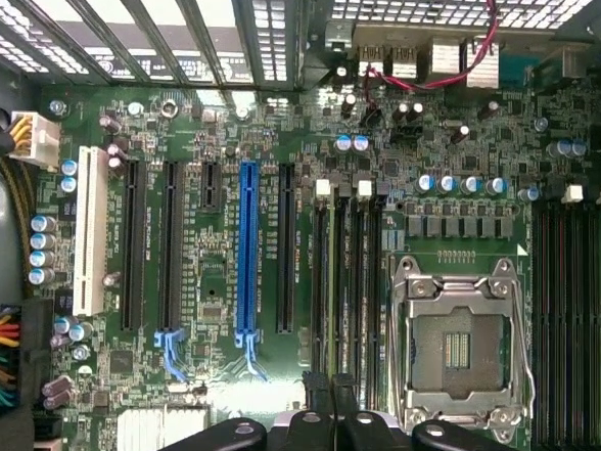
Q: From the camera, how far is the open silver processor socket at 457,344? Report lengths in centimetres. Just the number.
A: 21.8
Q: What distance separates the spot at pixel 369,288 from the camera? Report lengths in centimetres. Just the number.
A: 21.9
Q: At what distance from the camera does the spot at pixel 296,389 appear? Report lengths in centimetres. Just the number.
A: 21.6
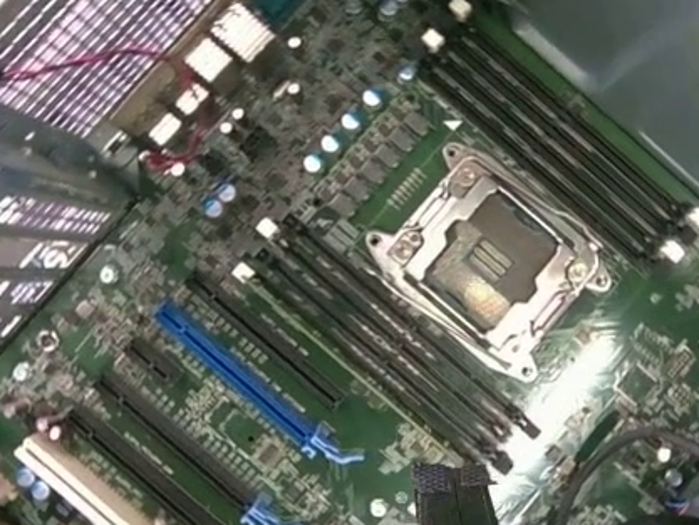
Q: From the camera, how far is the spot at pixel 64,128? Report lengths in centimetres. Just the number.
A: 26.6
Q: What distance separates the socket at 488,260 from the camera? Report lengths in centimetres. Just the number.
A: 30.9
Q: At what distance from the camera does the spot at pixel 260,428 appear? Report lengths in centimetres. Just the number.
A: 31.6
